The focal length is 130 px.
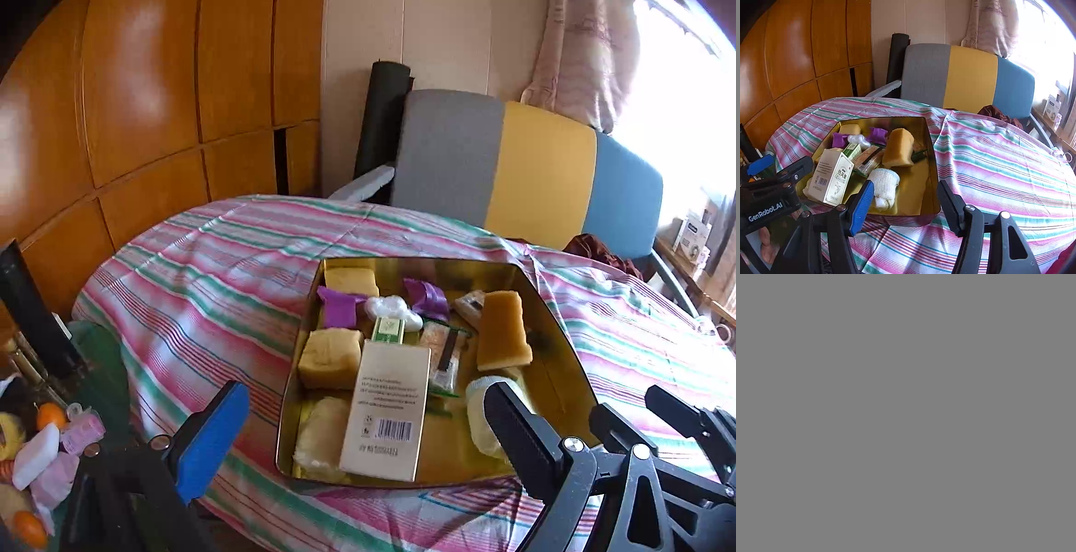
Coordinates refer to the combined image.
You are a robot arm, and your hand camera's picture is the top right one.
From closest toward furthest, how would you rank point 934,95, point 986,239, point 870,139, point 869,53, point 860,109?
point 986,239 → point 870,139 → point 860,109 → point 934,95 → point 869,53

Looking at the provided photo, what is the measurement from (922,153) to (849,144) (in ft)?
0.664

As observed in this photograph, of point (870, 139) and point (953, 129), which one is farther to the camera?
point (953, 129)

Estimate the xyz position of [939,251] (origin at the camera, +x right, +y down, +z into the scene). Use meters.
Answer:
(0.054, 0.164, 0.148)

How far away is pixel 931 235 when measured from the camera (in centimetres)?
17.4

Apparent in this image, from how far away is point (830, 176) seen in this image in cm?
18.7

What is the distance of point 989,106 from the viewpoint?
59.9cm

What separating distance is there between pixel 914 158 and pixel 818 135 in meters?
0.371

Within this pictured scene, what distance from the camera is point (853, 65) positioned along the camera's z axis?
3.300 ft

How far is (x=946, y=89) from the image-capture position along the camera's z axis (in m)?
0.872

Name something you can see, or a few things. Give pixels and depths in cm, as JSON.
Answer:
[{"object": "white knitted roll", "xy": [885, 182], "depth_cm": 20.3}, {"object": "striped chair", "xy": [968, 78], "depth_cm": 75.7}]

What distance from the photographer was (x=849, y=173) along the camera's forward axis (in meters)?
0.232

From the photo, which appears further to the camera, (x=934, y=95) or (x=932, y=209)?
(x=934, y=95)

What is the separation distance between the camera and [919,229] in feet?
0.613

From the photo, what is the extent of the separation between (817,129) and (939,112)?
50.0 cm

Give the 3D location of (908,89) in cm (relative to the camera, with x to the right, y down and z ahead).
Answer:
(2.5, -48.0, 100.7)

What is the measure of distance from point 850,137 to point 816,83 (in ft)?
2.669
